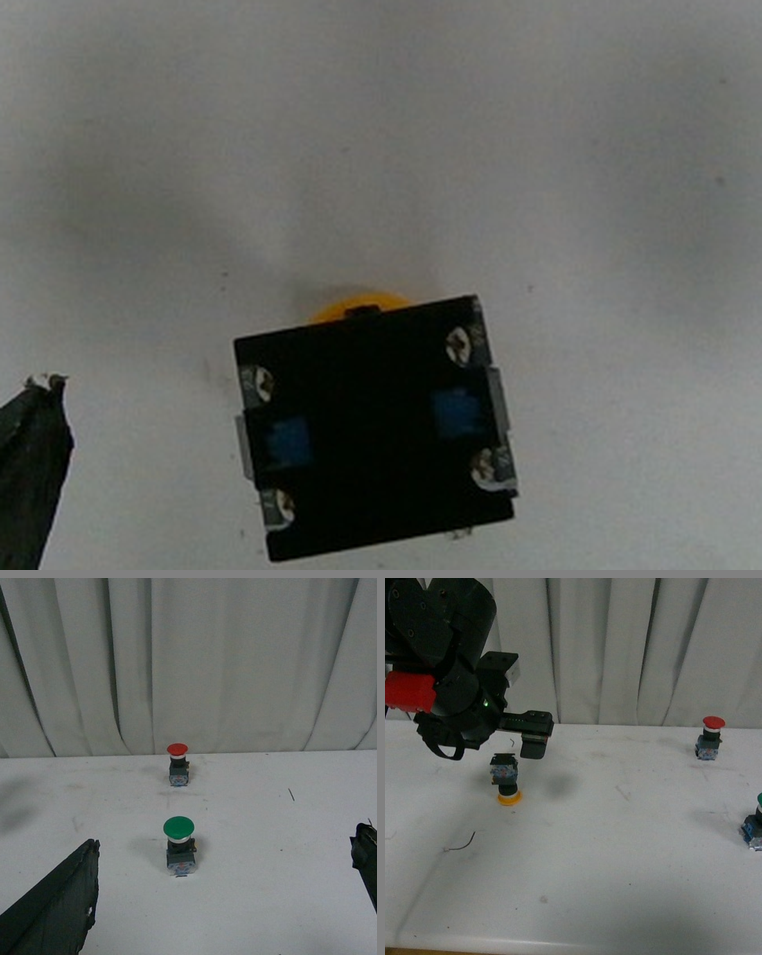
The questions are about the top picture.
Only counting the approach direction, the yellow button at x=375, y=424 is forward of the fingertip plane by one centimetre.
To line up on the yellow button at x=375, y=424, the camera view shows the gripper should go down.
